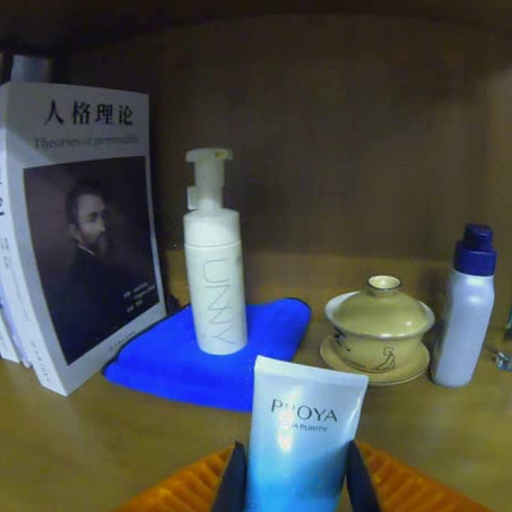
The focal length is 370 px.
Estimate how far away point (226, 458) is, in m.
0.124
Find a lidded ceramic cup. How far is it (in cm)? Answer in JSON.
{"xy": [380, 327], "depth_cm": 24.0}
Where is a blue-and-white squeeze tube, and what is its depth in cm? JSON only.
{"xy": [307, 407], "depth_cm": 12.3}
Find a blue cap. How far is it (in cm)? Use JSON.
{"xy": [475, 253], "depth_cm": 22.2}
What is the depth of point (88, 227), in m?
0.253
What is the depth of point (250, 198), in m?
0.336
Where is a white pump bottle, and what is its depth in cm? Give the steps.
Location: (215, 277)
Opposite edges: (184, 253), (241, 249)
Apparent size = sqrt((241 - 184)**2 + (253 - 249)**2) = 57 px
Physical size ~ 4.2 cm
Depth = focal length * physical size / apparent size = 370 * 4.2 / 57 = 27.3 cm
